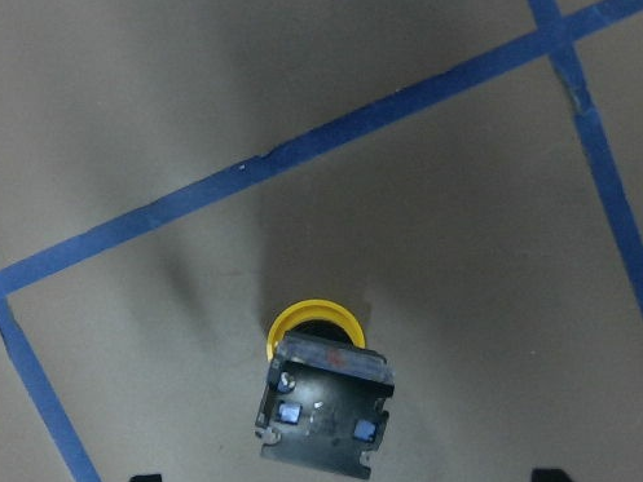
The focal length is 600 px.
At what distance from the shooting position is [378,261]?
0.781 ft

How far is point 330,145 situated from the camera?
232mm

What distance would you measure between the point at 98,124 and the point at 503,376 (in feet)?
0.62

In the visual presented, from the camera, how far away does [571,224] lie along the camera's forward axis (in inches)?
9.49

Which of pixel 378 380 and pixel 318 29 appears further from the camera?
pixel 318 29

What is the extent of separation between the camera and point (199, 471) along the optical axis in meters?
0.24

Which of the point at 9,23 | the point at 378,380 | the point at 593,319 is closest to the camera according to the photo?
the point at 378,380

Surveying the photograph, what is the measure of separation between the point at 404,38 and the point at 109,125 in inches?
4.57

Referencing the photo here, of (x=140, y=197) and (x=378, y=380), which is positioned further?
(x=140, y=197)

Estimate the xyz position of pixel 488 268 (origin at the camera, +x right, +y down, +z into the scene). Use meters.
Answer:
(0.066, 0.011, 0.241)

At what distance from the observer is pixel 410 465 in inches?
9.82

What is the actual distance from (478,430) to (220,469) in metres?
0.11

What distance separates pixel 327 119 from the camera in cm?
23.1

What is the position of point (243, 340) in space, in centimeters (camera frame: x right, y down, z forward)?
(-3.1, 4.0, 23.9)

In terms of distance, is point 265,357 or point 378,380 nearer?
point 378,380

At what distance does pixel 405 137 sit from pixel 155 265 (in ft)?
0.36

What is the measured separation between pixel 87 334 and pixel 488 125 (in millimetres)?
177

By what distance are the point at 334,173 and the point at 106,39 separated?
98 millimetres

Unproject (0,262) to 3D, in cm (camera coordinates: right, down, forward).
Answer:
(-12.5, 0.9, 22.9)

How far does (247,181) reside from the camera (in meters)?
0.23

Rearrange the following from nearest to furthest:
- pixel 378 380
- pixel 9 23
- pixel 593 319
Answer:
1. pixel 378 380
2. pixel 9 23
3. pixel 593 319

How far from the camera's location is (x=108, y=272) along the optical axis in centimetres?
23.2

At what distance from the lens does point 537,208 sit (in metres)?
0.24
